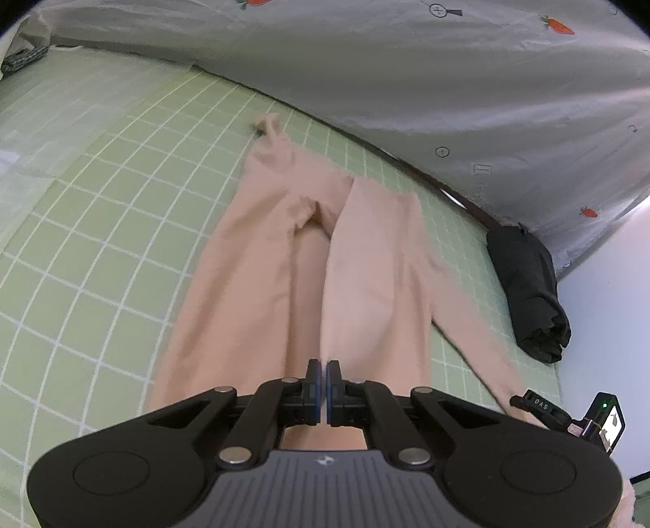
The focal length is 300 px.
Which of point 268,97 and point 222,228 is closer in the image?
point 222,228

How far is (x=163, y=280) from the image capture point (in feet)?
0.725

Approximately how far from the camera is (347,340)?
0.183m

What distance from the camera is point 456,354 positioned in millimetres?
373

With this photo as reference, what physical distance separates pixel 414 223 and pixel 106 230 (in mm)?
412

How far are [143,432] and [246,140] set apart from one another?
1.280 ft

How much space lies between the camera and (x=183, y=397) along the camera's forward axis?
0.592 feet

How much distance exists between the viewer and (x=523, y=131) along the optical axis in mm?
414

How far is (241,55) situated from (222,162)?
253 mm

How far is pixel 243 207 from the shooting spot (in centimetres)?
27.4

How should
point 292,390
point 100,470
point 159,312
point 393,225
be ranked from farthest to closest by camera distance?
point 393,225, point 159,312, point 292,390, point 100,470

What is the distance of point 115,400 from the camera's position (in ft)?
0.533

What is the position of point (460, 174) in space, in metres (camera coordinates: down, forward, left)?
(-0.251, 0.531, -0.268)

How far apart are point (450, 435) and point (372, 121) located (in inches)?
21.44

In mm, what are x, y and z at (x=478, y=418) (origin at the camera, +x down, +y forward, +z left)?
(34, 75, -43)

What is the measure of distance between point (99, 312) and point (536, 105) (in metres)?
0.679

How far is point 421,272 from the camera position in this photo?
1.347 feet

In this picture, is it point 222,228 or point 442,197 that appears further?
point 442,197

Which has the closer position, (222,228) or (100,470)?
(100,470)

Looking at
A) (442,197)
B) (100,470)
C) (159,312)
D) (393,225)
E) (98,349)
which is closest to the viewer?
(100,470)

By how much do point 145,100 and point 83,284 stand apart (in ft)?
0.966

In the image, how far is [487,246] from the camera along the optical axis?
1.997 feet

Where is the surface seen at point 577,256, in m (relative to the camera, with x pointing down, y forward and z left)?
(-0.115, 0.590, -0.650)
